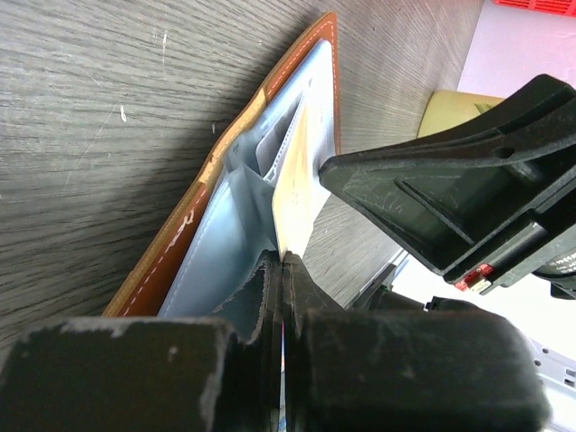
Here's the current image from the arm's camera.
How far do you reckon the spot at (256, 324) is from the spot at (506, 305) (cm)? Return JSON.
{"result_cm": 72.0}

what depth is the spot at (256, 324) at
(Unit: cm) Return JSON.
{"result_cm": 7.4}

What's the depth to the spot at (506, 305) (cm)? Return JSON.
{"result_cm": 64.8}

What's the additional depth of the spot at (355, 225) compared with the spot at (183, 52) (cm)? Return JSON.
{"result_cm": 20.9}

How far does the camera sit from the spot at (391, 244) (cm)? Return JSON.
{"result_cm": 50.9}

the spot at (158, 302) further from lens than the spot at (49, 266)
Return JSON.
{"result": true}

